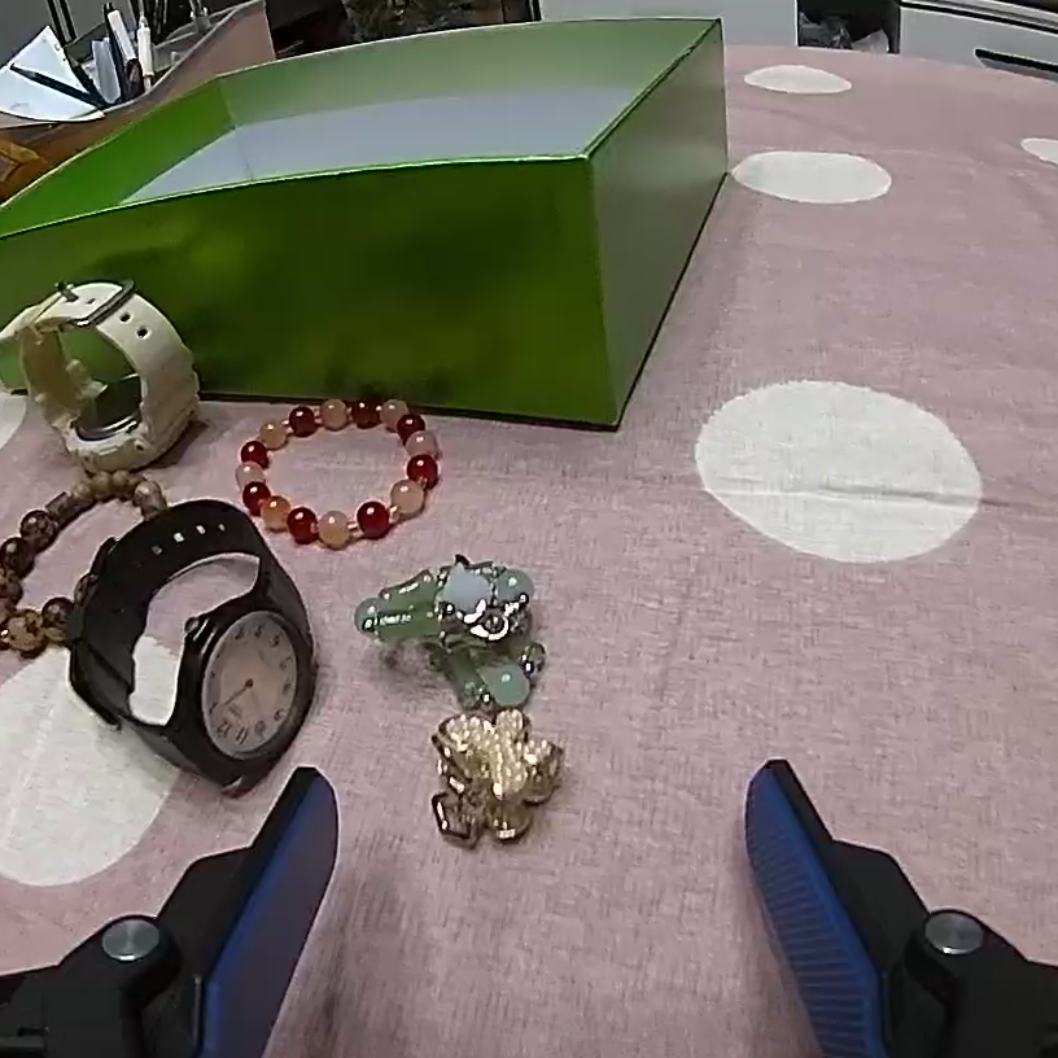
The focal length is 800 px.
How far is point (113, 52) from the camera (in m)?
0.446
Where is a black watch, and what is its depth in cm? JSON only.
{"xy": [244, 690], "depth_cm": 14.3}
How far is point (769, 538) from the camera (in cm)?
17.4
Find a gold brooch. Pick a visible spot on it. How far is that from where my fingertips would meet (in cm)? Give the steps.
Where the fingertips would meet: at (553, 794), depth ≈ 12.9 cm
Gold brooch: at (495, 772), depth ≈ 13.0 cm
Ahead = object depth − fingertip depth = 13.0 − 12.9 = 0.1 cm
Right of the fingertips ≈ -1.0 cm
Down from the fingertips ≈ -0.4 cm
Total distance = √(ahead² + right² + down²) = √(0.1² + (-1.0)² + (-0.4)²) = 1.1 cm
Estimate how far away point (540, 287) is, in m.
0.178
